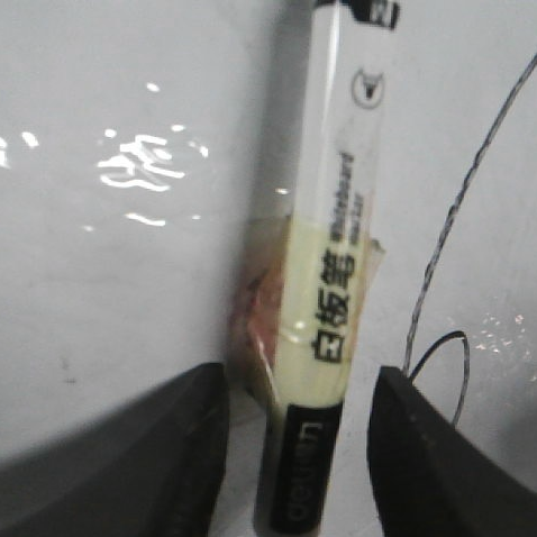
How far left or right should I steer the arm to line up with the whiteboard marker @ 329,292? Around 0.6 cm to the right.
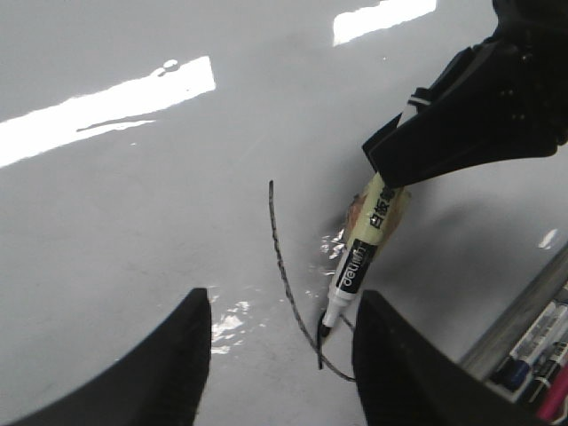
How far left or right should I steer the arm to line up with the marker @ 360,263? Around 4.0 cm to the right.
